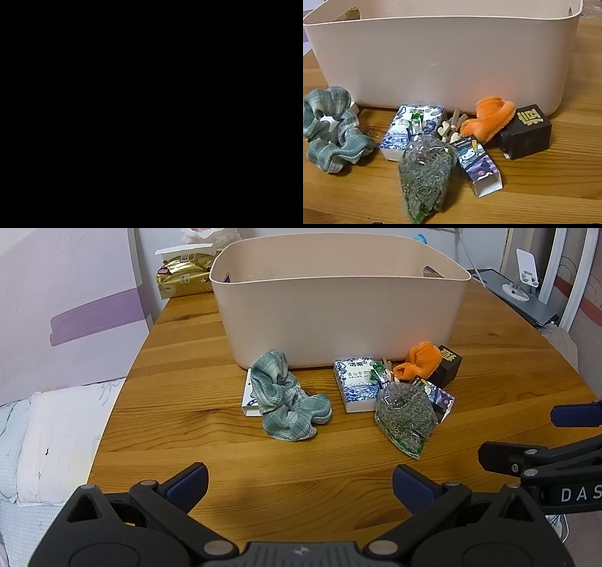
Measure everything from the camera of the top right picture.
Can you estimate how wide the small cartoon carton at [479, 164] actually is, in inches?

1.0 inches

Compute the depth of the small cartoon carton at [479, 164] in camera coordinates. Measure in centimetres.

24.8 centimetres

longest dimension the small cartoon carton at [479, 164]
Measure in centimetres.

5.4 centimetres

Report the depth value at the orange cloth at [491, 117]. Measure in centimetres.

26.0 centimetres

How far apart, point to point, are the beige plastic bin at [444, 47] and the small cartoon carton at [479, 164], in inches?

4.1 inches

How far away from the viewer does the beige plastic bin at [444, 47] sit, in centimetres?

25.0 centimetres

